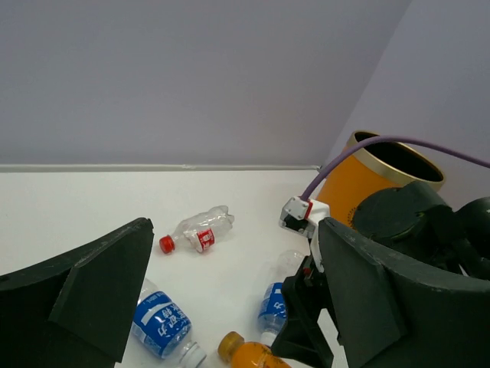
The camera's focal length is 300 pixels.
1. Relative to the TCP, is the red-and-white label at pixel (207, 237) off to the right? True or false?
false
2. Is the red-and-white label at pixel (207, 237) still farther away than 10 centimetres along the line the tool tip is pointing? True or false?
true
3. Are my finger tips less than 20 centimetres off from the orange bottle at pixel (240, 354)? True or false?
false
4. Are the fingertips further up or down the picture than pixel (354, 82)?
down
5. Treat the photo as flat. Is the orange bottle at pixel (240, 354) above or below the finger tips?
below
